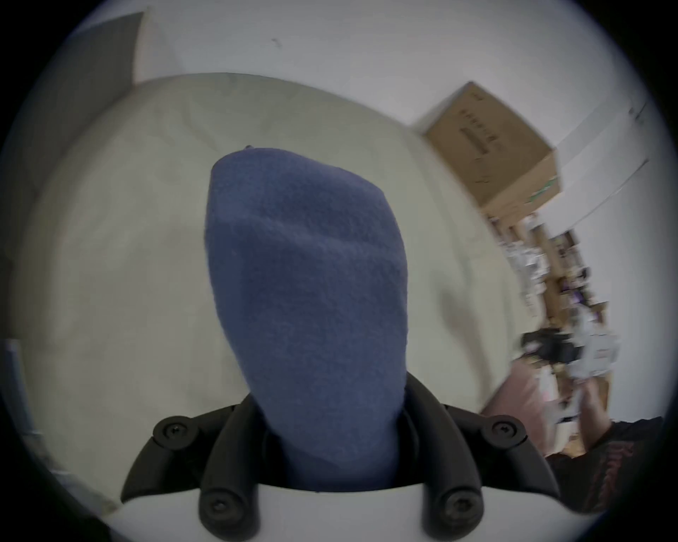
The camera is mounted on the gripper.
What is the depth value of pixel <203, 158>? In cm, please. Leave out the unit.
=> 24.4
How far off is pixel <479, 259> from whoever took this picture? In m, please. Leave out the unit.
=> 0.501
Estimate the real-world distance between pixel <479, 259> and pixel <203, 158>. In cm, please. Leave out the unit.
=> 70.2
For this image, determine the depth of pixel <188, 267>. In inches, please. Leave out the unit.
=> 7.2
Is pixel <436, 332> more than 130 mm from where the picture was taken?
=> yes
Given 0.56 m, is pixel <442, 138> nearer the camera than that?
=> no
